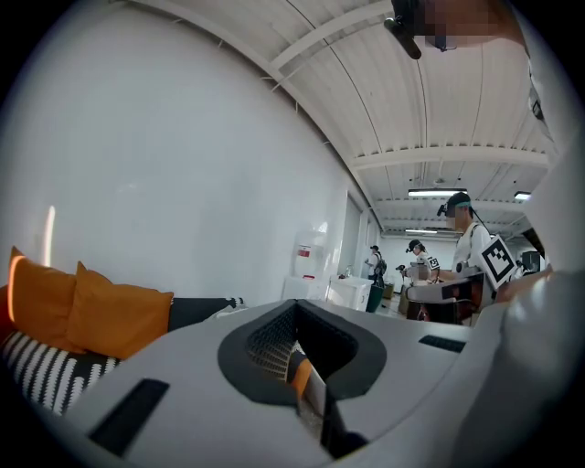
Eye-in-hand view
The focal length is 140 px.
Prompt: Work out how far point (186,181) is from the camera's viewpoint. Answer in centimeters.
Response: 67.3 cm.

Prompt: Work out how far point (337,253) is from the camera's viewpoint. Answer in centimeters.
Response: 217.2 cm.

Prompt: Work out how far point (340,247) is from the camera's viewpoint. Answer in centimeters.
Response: 224.0 cm.

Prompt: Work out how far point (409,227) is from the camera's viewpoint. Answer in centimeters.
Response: 415.0 cm.

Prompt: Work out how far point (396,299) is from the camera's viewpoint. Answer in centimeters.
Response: 375.6 cm.

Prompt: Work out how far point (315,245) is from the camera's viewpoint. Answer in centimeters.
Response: 122.8 cm.

